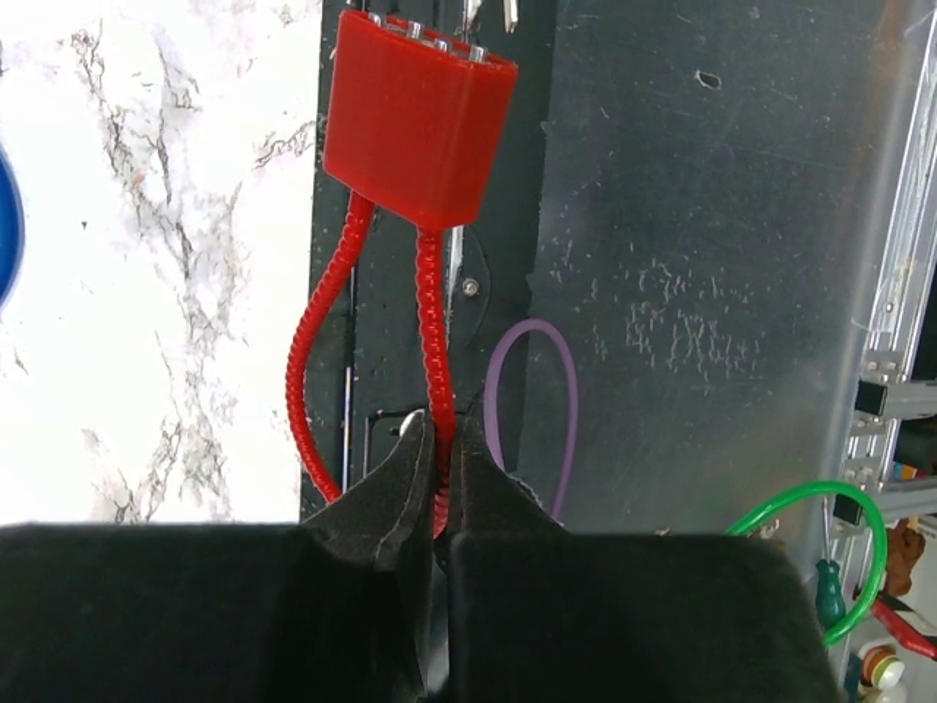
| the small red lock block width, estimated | 3.2 cm. |
